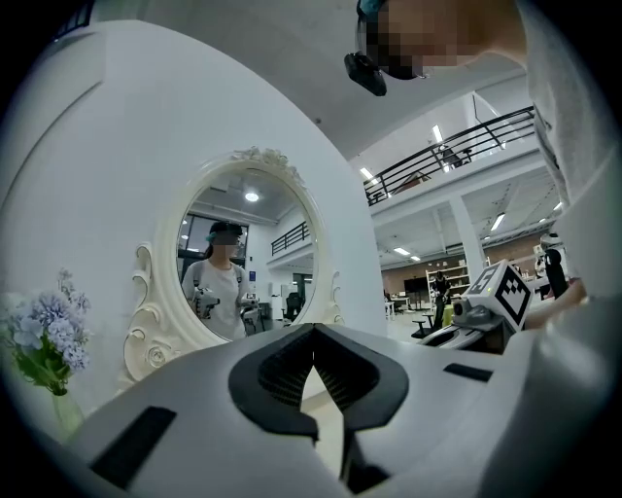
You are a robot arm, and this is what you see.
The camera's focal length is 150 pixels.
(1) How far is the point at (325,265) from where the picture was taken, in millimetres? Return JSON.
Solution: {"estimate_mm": 570}
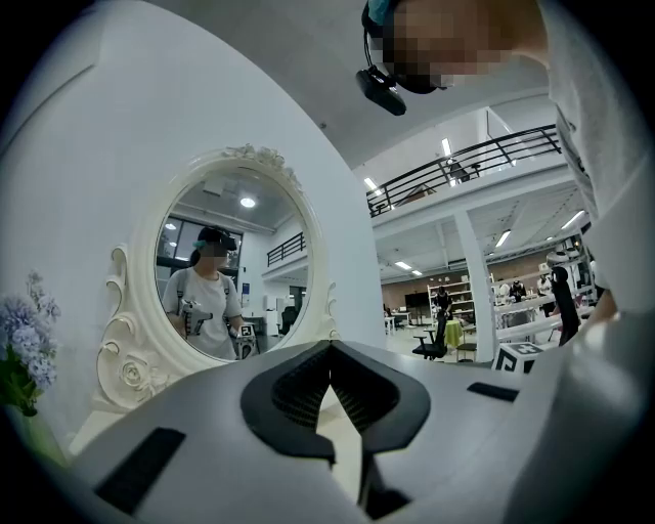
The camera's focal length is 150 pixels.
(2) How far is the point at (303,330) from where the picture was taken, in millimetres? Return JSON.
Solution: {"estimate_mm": 439}
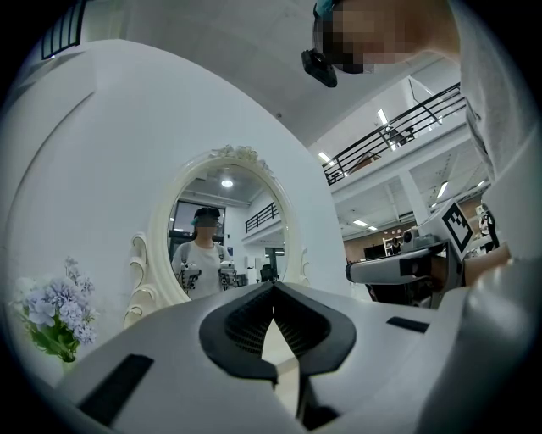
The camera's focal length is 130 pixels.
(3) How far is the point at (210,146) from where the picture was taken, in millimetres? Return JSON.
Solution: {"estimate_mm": 456}
